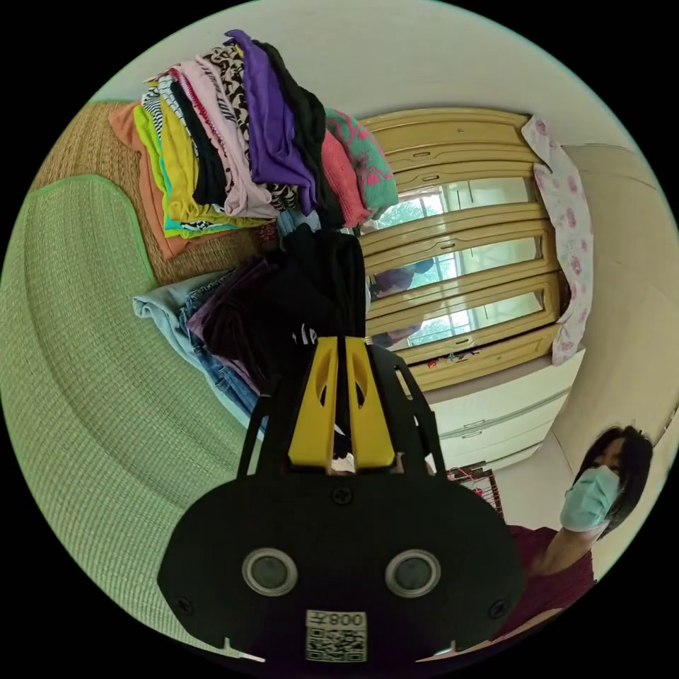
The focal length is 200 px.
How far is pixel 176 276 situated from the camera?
1.328ft

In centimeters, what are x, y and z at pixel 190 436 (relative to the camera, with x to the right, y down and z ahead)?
(-35.5, 21.0, 35.5)

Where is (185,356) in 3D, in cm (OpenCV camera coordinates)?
(-36.6, 2.3, 37.8)

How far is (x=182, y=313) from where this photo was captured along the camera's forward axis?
358 mm

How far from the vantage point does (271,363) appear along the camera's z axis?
0.371 metres

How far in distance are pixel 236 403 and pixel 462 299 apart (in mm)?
2103

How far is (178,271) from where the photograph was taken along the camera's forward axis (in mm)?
411

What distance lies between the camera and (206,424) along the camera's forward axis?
41.2 cm

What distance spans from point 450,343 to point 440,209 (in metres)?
1.353

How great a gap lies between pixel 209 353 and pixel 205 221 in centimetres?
31.3

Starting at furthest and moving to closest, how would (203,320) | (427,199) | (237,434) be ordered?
(427,199), (237,434), (203,320)

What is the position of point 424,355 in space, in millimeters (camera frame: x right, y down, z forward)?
(912, 94, 2099)

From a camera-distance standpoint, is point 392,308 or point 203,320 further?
point 392,308

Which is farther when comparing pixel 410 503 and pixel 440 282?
pixel 440 282

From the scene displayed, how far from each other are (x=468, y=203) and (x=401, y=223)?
731 millimetres

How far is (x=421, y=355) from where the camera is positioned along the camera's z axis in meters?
2.106

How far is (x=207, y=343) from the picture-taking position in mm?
309

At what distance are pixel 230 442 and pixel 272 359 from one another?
0.312 metres

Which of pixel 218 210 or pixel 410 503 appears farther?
pixel 218 210

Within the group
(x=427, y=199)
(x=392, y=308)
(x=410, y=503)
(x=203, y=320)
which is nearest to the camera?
(x=410, y=503)

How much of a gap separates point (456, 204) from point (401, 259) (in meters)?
0.783

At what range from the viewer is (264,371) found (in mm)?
384

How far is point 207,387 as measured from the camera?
446mm
